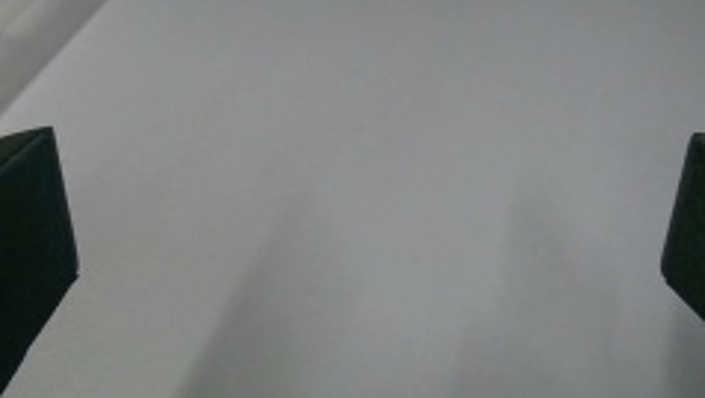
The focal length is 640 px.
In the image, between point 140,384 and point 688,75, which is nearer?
point 140,384

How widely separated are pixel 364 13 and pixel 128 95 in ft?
0.224

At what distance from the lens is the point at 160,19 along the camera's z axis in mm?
184

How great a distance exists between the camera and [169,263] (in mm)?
138

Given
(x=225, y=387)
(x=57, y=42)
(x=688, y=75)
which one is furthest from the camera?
(x=57, y=42)

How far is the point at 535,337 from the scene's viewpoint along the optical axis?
123 millimetres

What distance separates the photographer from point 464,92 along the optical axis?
0.158 metres

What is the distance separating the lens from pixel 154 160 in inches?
6.08

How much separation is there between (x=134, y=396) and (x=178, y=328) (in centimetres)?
1.5

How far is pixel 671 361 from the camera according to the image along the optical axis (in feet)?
0.388

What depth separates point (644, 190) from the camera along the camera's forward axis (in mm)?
139

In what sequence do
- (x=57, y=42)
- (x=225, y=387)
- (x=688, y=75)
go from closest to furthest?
(x=225, y=387)
(x=688, y=75)
(x=57, y=42)

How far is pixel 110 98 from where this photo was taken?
0.168m

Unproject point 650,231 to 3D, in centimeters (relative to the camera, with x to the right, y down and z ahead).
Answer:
(6.1, 0.6, 13.3)

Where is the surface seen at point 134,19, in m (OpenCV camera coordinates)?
(-0.065, -0.053, 0.185)

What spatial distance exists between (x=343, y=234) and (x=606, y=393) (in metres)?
0.058

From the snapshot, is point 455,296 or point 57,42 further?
point 57,42

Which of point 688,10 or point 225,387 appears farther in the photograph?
point 688,10

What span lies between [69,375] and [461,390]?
3.00 inches

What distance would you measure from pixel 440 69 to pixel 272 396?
3.54 inches

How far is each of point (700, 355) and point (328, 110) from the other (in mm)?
94

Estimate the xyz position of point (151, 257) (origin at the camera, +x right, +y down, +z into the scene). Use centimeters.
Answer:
(-4.4, 1.3, 13.9)

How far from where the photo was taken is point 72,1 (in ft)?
0.631
